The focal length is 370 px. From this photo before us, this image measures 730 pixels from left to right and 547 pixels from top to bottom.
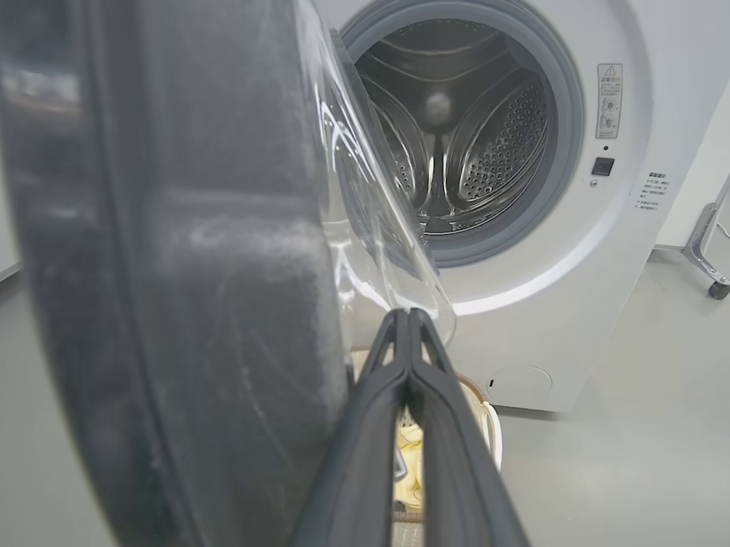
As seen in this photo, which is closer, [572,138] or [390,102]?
[572,138]

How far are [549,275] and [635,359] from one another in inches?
19.24

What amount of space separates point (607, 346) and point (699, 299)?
43.4cm

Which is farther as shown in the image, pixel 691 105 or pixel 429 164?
pixel 429 164

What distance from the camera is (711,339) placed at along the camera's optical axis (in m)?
0.823

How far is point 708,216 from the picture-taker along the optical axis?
3.302ft

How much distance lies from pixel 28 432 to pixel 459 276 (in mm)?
762

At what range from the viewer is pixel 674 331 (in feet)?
2.786

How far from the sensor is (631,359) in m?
0.778

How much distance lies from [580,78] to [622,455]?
60.7cm

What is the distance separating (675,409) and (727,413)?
0.106 meters

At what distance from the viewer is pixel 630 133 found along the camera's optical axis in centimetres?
38.3

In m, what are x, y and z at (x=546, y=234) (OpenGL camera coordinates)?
(0.240, 0.051, -0.473)

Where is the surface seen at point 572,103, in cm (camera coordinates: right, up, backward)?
(22.7, 18.6, -38.1)

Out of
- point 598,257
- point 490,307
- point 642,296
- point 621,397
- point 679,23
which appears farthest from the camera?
point 642,296

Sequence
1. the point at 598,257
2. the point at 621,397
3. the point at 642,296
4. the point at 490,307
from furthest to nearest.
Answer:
the point at 642,296, the point at 621,397, the point at 490,307, the point at 598,257

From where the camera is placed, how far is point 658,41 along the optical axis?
32.2cm

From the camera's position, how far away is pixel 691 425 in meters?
0.631

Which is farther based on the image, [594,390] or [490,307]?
[594,390]

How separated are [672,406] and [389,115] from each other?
0.803 m

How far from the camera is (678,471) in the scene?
0.562 meters

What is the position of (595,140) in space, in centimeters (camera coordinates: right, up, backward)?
(26.5, 15.3, -39.9)

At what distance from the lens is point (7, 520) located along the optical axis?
54.6 cm
